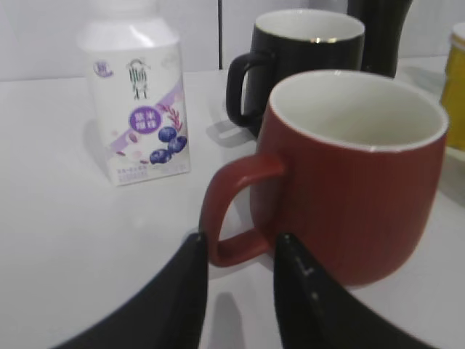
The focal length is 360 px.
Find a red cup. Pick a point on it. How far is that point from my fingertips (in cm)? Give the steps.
Where the fingertips would meet: pixel (240, 267), depth ~ 12.0 cm
Red cup: pixel (349, 167), depth ~ 13.9 cm
Forward = object depth - fingertip depth = 13.9 - 12.0 = 1.9 cm
Right of the fingertips ~ 4.3 cm
Down from the fingertips ~ -3.3 cm
Straight-line distance = sqrt(forward**2 + right**2 + down**2) = sqrt(1.9**2 + 4.3**2 + (-3.3)**2) = 5.7 cm
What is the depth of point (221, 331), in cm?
15.9
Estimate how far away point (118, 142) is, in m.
0.221
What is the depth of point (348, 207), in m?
0.147
